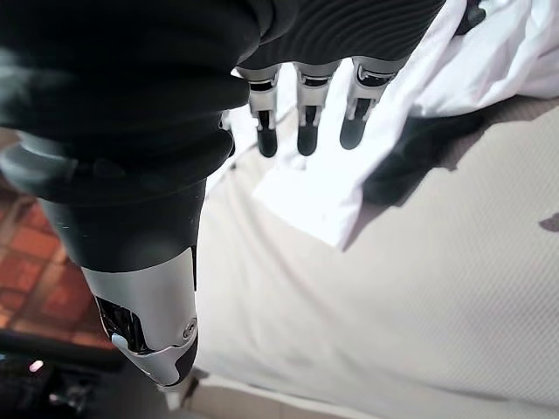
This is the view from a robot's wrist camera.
which of pixel (252,163) and pixel (166,155) does the camera see from farther away
Format: JSON -> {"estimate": "pixel (252,163)"}
Range to pixel (386,78) (millimeters)? A rough figure will do. Format: JSON -> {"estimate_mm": 114}
Is pixel (352,140) at less than 64 mm from the camera? Format: JSON -> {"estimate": false}
depth of pixel (156,312)
Report lengths in millimeters. A rough figure will do. Format: JSON -> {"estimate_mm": 83}
Give me the depth of pixel (526,87). Report lengths in millimeters. A rough figure will do. Format: JSON -> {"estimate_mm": 203}
Compute the depth of pixel (417,292) in camera coordinates. Report lengths in millimeters. A rough figure will do. Format: JSON -> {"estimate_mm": 241}
